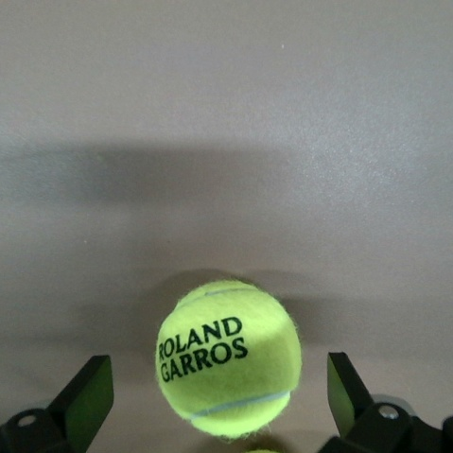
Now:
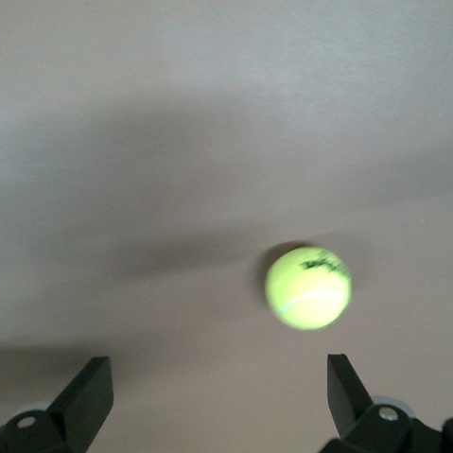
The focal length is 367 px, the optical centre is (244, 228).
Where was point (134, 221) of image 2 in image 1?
[23, 348]
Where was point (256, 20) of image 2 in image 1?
[269, 115]
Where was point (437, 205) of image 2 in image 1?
out of view
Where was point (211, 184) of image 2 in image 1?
[150, 324]
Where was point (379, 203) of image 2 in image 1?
hidden
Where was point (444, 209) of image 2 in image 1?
out of view
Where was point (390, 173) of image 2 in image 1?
[416, 369]
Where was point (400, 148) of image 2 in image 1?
[438, 336]
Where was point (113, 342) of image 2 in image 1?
out of view
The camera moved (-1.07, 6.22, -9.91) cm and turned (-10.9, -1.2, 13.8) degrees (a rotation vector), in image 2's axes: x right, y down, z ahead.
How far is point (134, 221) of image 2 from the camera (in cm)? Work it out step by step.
Same point in image 1: (23, 348)
Lens distortion: small
With the camera's turn undone = (23, 348) rotated by (10.9, 1.2, -13.8) degrees = (69, 319)
Disparity in y = 319 - 221 = 98 px
Pixels from centre = 319 - 228 = 91 px
Depth = (focal length · move down - pixels from centre · move ahead) / disparity = (367 · 6.22 - 91 · (-9.91)) / 98 = (2282.74 - (-901.81)) / 98 = 3184.55 / 98 = 32.5 cm
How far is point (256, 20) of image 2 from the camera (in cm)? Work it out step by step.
Same point in image 1: (269, 115)
Lens distortion: small
With the camera's turn undone = (269, 115) rotated by (10.9, 1.2, -13.8) degrees = (240, 29)
Disparity in x = 240 - 256 = -16 px
Pixels from centre = 240 - 244 = -4 px
Depth = (focal length · move right - pixels from centre · move ahead) / disparity = (367 · (-1.07) - (-4) · (-9.91)) / (-16) = (-392.69 - 39.64) / (-16) = -432.33 / (-16) = 27.0 cm
